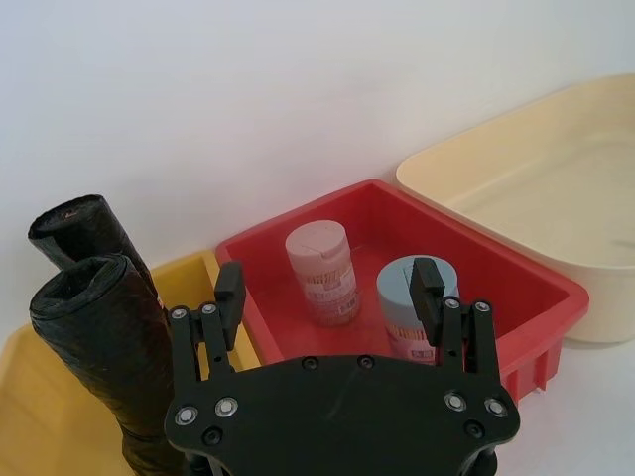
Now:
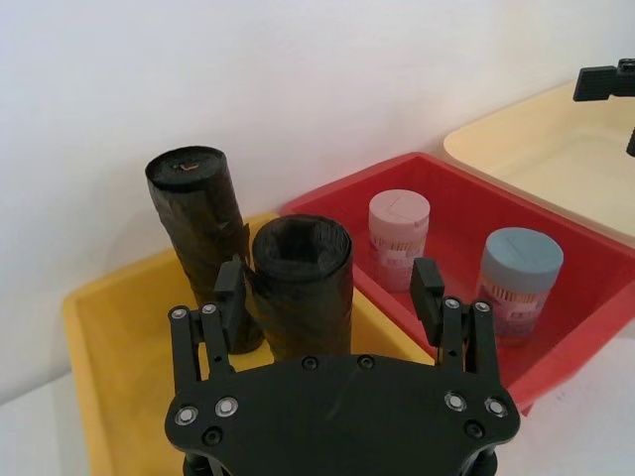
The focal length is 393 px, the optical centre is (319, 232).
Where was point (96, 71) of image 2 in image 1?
[27, 140]
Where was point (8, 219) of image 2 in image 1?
out of view
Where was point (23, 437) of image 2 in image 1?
out of view
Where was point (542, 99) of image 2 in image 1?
[534, 108]
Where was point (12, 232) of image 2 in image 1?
out of view
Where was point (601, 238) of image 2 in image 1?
[525, 262]
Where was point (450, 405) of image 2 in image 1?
on the gripper
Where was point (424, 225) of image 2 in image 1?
[338, 256]
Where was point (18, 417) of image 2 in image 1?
out of view
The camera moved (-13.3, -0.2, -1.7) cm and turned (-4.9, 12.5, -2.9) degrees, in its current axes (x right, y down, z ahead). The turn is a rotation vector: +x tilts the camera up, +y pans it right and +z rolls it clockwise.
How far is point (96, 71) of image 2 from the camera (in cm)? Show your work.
Match in image 1: (27, 140)
Lens distortion: small
Corrected for the turn = (27, 140) rotated by (4.9, -12.5, 2.9) degrees = (-140, 57)
Shift in x = -140 - 96 = -236 px
Pixels from centre = -140 - 319 = -459 px
Depth = (focal length * move right - pixels from centre * move ahead) / shift = (393 * (-13.3) - (-459) * (-1.7)) / (-236) = (-5226.9 - 780.3) / (-236) = -6007.2 / (-236) = 25.5 cm
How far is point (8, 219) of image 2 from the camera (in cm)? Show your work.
Match in image 1: out of view, so can't triangulate
Estimated depth: about 24.9 cm
